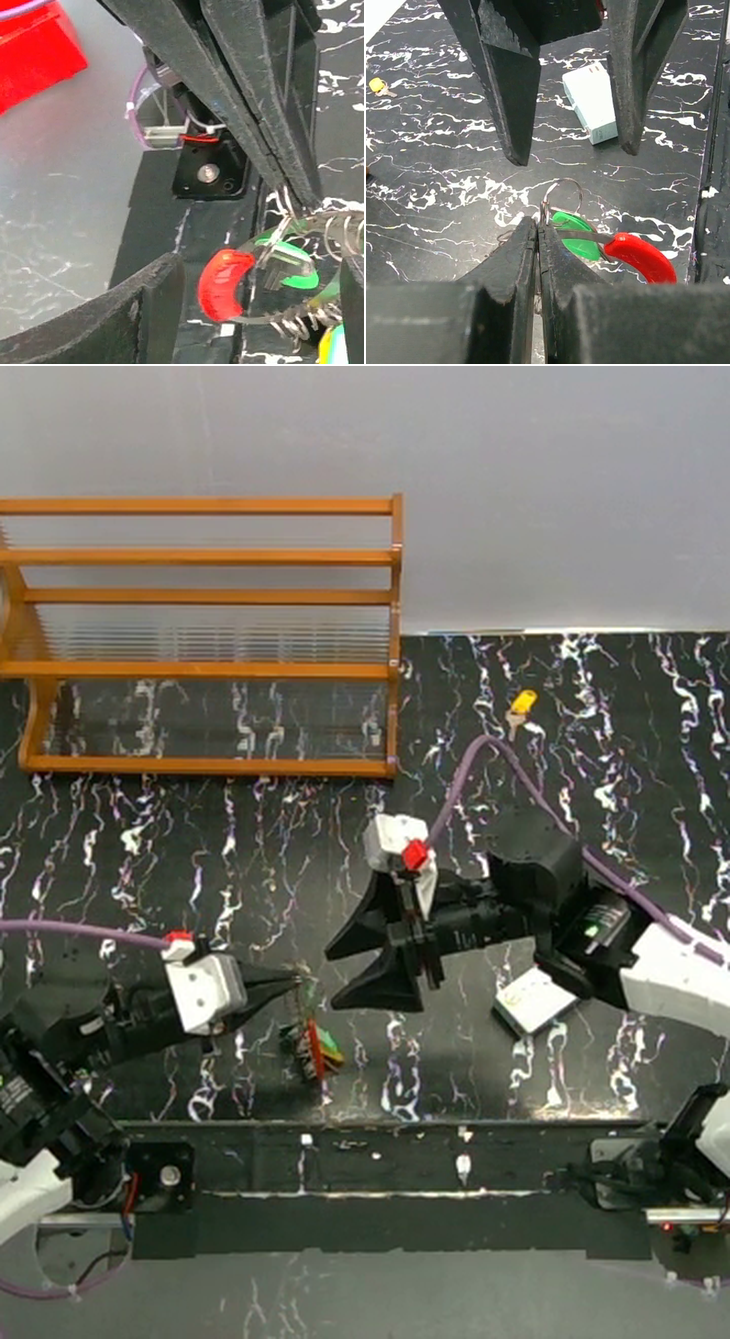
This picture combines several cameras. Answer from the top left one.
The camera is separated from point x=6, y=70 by 22.7 in.
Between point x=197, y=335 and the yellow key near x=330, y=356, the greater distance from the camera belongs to point x=197, y=335.
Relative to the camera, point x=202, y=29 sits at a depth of 6.3 in.
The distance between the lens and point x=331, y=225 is 6.9 in.
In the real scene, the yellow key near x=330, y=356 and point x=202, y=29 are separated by 8.8 in, point to point.
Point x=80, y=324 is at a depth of 3.7 in.
